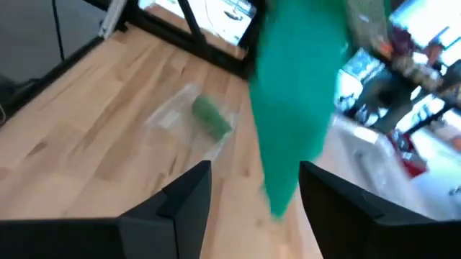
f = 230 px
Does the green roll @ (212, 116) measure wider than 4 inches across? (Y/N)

N

